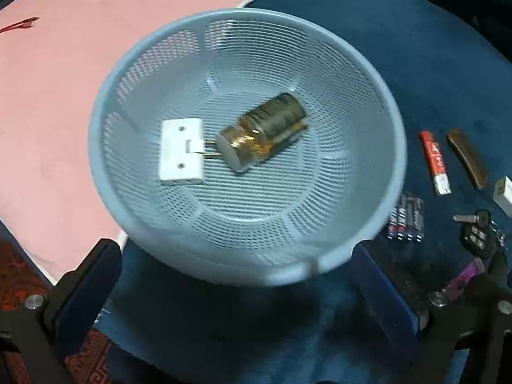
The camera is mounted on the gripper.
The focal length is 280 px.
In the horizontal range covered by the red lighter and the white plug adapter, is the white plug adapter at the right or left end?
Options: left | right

left

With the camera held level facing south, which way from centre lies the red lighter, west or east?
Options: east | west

west

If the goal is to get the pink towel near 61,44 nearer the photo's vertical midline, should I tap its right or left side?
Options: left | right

left

